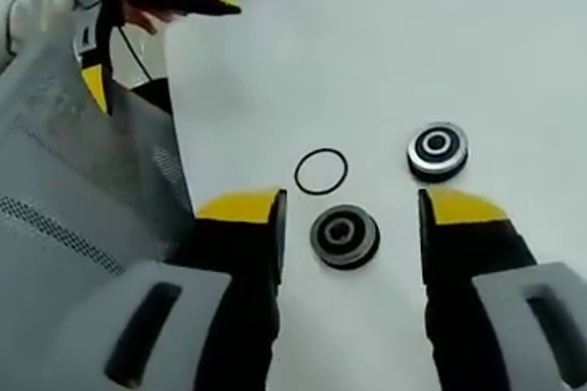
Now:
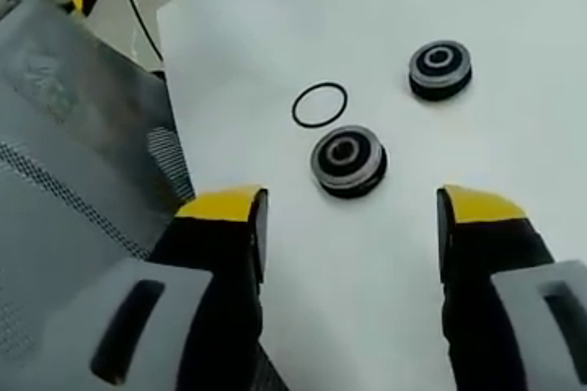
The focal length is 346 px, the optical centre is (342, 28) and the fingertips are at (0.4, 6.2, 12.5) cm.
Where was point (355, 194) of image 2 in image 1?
[351, 266]
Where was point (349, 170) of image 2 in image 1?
[346, 249]
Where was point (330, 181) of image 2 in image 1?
[328, 257]
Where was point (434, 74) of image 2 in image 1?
[432, 160]
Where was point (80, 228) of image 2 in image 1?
[97, 277]
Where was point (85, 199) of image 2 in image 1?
[100, 247]
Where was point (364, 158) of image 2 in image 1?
[359, 239]
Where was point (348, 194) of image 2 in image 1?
[344, 267]
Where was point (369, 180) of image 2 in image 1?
[364, 256]
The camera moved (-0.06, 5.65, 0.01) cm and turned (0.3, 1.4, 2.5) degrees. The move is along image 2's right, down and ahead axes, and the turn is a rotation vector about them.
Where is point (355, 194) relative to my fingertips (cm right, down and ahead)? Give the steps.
In image 1: (351, 266)
Lens distortion: too large to triangulate
Depth ≈ 17.4 cm
Right of the camera ≈ 0.7 cm
Down from the camera ≈ 9.1 cm
Offset = (right, down, depth) - fingertips = (0.7, 9.1, 17.4) - (0.4, 6.2, 12.5) = (0.3, 2.9, 4.9) cm
Between the fingers? no
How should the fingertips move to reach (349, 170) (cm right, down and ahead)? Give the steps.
In image 1: (346, 249)
Lens distortion: too large to triangulate
Depth ≈ 17.3 cm
Right of the camera ≈ 0.4 cm
Down from the camera ≈ 7.6 cm
Offset = (right, down, depth) - fingertips = (0.4, 7.6, 17.3) - (0.4, 6.2, 12.5) = (0.0, 1.4, 4.8) cm
Between the fingers? no
